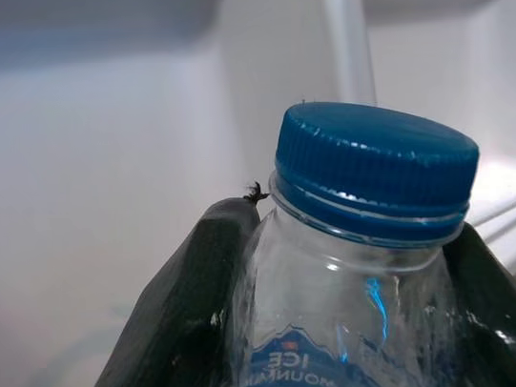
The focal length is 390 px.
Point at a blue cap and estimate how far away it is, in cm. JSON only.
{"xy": [372, 165], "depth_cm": 5.8}
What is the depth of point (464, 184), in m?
0.06
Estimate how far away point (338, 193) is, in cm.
6.1
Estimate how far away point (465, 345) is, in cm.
6.3
